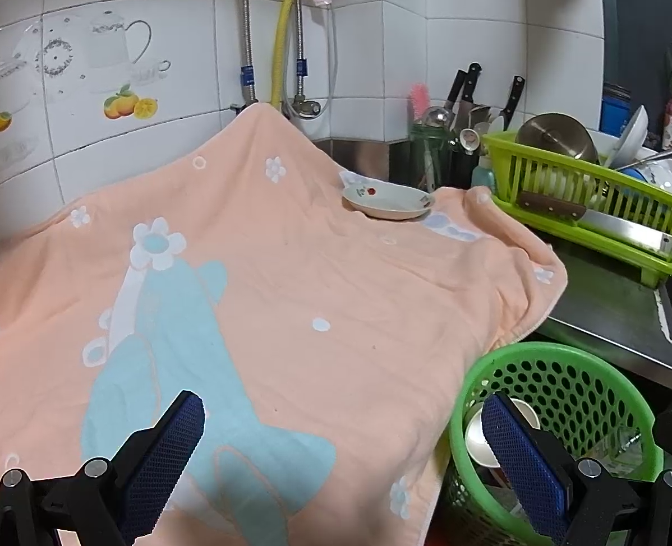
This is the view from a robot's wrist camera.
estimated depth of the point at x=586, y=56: 54.1 cm.
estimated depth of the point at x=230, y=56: 56.0 cm.
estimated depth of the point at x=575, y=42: 54.2 cm.
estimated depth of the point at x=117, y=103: 43.2 cm.
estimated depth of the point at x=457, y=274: 44.2 cm.
